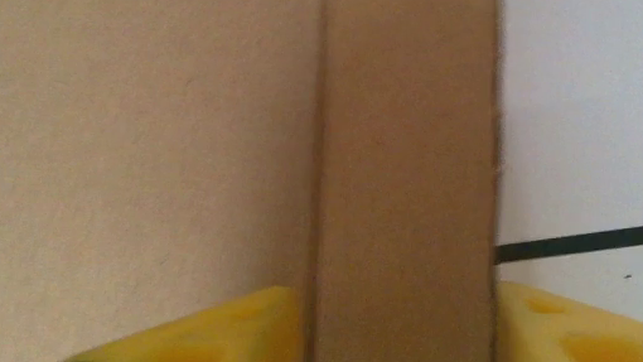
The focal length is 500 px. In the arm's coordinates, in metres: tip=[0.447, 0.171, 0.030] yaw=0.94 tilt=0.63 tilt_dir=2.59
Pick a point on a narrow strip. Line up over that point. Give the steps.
Narrow strip: pixel (405, 135)
Spot straight below the gripper: (391, 305)
Error right in the image: about 0.004 m
Error up in the image: about 0.034 m
Image right, in the arm's axes = (cos(yaw), sin(yaw)) = (cos(0.94), sin(0.94)) = (0.590, 0.808)
Image up, in the arm's axes = (-sin(yaw), cos(yaw)) = (-0.808, 0.590)
Move = error right * image right + error up * image up = 0.004 * (0.590, 0.808) + 0.034 * (-0.808, 0.590) = (-0.025, 0.023) m
Goal = tip + move = (0.447, 0.171) + (-0.025, 0.023) = (0.422, 0.194) m
Distance to move = sqrt((-0.025)^2 + 0.023^2) = 0.034 m
Lined up already (within 0.02 m)? 0.034 >= 0.02, so no
